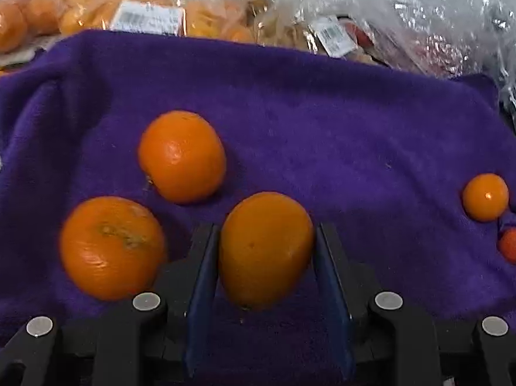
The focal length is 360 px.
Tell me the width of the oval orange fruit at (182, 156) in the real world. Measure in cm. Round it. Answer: Maybe 3 cm.
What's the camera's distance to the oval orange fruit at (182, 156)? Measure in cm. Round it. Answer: Somewhere near 15 cm.
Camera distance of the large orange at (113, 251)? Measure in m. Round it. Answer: I'd say 0.11 m.
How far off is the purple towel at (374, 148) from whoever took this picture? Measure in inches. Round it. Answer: Estimated at 9 in.
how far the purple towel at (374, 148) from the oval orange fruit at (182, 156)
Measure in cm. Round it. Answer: Close to 14 cm.
